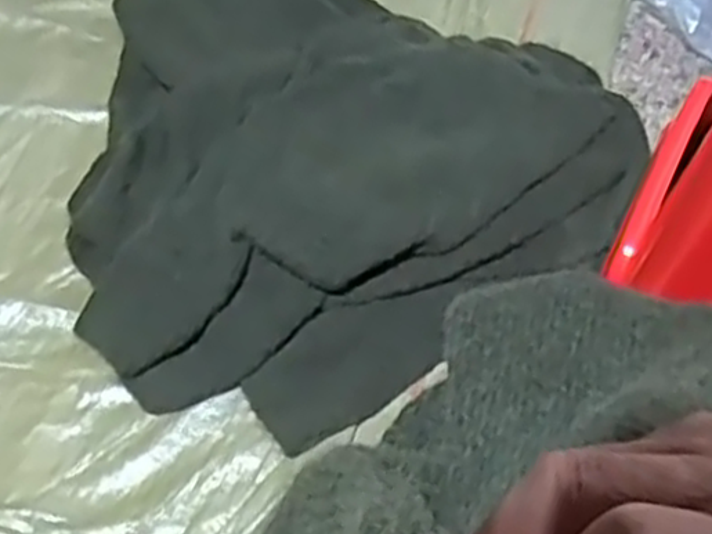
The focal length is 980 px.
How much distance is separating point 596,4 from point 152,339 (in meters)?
0.679

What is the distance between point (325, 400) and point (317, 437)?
0.036m

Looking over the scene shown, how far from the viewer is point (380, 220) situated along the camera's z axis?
0.936 metres

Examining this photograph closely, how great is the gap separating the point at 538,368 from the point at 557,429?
0.046 m

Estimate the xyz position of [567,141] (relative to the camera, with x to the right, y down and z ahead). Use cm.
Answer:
(22.3, -13.2, 101.8)

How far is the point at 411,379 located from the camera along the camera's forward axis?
0.953 metres

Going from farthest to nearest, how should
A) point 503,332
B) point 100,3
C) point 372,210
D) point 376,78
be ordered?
point 100,3
point 376,78
point 372,210
point 503,332

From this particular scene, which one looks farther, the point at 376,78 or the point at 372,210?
the point at 376,78

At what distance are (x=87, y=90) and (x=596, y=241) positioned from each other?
1.975 ft

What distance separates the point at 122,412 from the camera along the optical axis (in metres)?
0.966

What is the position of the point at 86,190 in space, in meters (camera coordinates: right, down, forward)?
(-0.289, -0.083, 1.072)

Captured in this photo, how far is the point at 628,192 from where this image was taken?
40.67 inches

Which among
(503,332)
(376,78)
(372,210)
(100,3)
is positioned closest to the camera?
(503,332)

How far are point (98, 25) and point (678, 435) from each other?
108.4 cm

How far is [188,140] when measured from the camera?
1.040 metres

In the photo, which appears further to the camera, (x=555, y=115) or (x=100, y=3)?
(x=100, y=3)

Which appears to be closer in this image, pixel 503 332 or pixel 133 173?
pixel 503 332

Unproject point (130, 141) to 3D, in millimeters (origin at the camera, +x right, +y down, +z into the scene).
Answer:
(-238, -132, 1050)

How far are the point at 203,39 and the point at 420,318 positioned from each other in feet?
1.428

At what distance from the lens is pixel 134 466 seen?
0.939 metres

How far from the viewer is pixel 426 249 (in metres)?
0.933

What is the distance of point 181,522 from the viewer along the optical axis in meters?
0.914

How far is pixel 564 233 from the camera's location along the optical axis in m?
0.986
